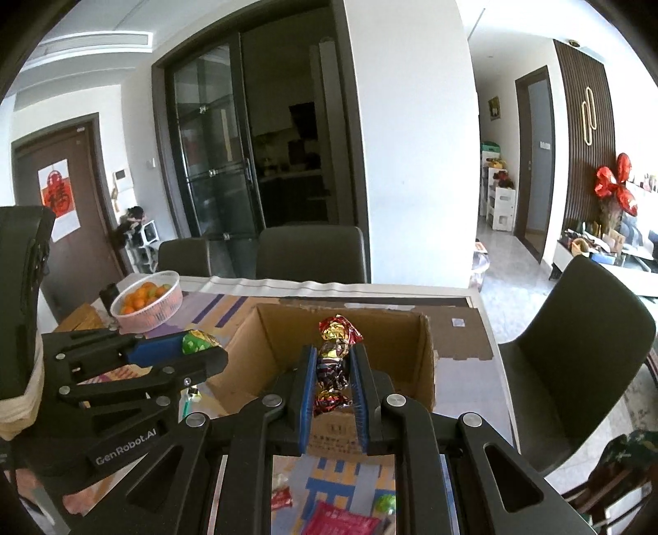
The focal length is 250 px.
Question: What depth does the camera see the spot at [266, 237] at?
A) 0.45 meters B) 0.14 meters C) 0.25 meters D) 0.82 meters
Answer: D

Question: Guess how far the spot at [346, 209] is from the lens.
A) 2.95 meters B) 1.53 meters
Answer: B

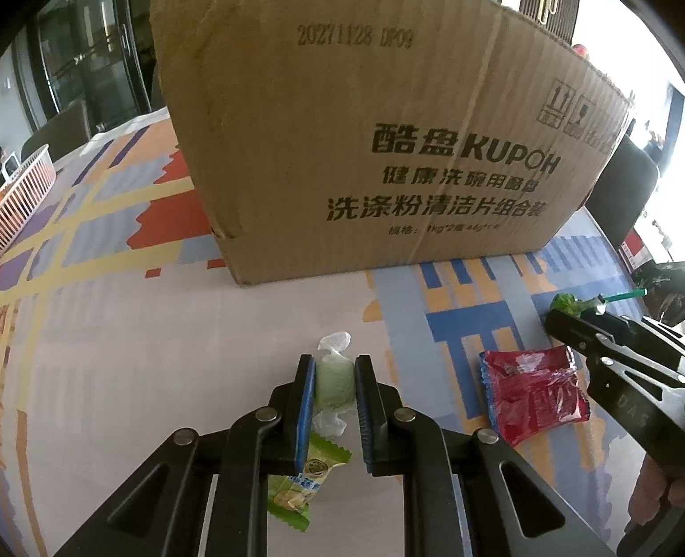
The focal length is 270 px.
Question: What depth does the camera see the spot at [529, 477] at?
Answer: 0.04 meters.

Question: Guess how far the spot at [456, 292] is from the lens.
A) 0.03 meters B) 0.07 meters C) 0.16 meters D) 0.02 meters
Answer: C

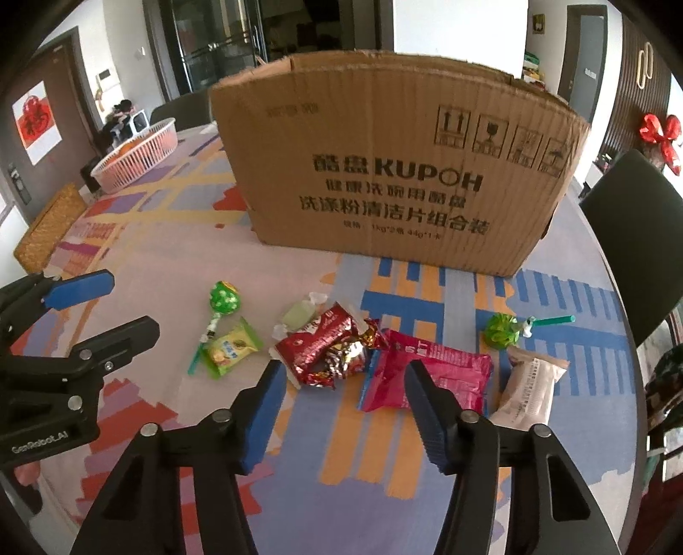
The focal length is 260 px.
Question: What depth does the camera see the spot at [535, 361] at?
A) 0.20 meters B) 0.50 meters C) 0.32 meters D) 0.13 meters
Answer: D

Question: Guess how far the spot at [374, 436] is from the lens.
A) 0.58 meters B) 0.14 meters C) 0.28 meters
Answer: B

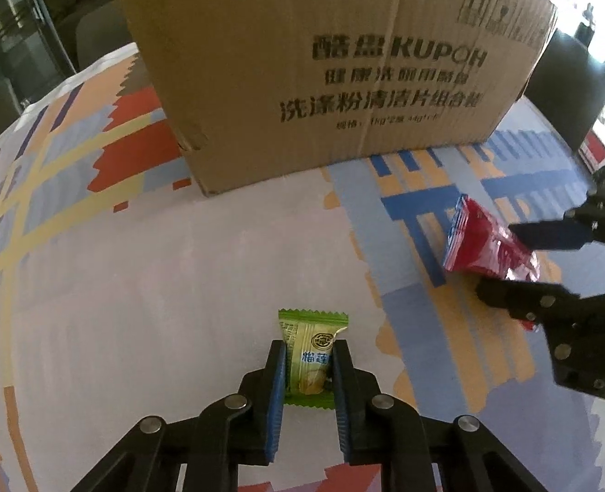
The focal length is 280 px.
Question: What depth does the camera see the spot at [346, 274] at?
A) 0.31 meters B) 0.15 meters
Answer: B

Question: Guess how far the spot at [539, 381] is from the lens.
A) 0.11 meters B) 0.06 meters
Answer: A

